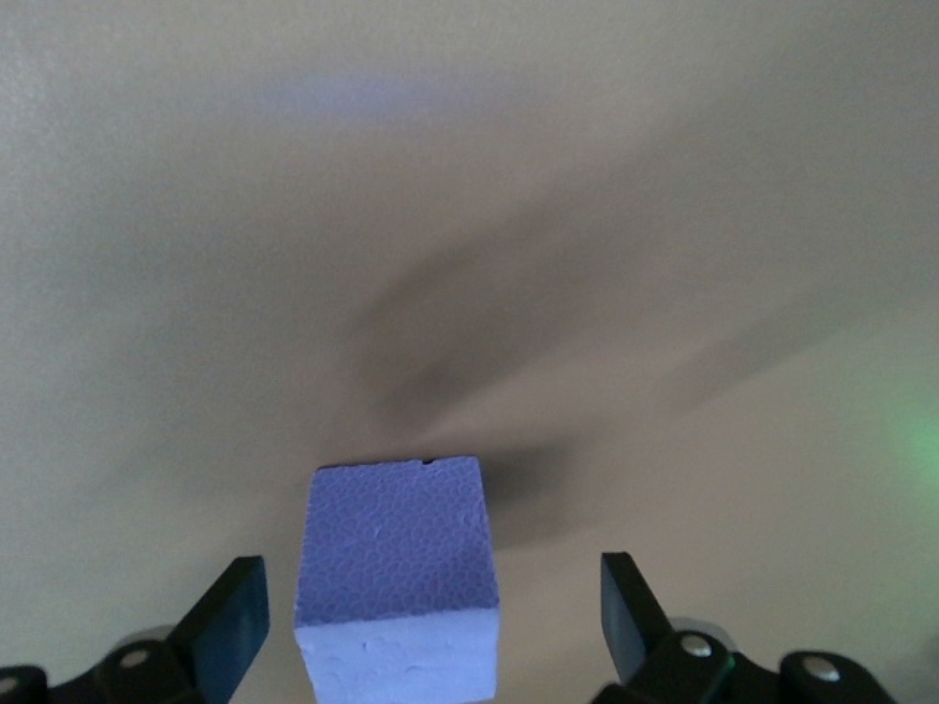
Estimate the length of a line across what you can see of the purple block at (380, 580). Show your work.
Real size ≈ 5.6 cm
Endpoints: (300, 580), (495, 580)
Apparent size = 495 - 300 = 195 px
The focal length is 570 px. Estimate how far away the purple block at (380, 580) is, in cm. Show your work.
Depth = focal length * real size / apparent size = 570 * 5.6 / 195 = 16.4 cm
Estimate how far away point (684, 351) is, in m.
0.192
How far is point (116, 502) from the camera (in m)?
0.199
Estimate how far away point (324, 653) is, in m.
0.159
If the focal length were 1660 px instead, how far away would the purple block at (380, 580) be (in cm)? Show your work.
Depth = focal length * real size / apparent size = 1660 * 5.6 / 195 = 47.7 cm
